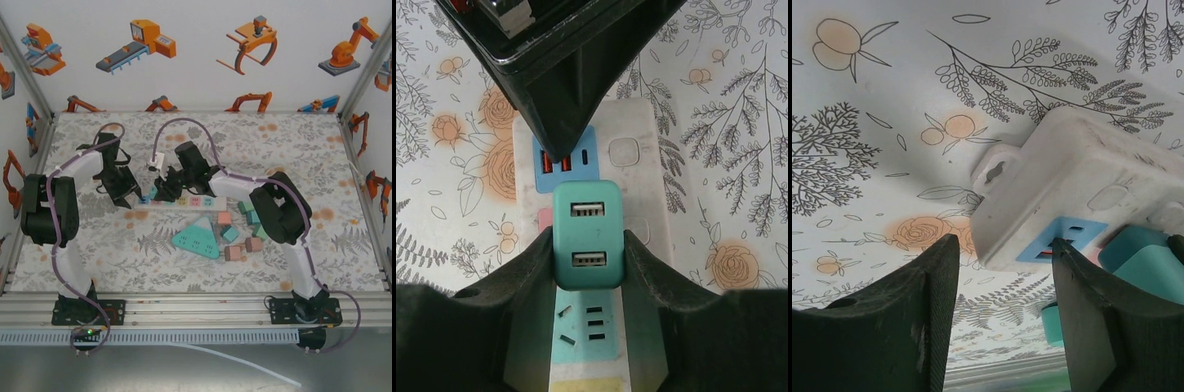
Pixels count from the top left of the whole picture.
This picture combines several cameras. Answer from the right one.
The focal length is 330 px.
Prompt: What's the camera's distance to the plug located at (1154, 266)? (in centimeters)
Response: 13.9

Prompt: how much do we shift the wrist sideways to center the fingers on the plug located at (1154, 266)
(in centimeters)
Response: right: 6.4

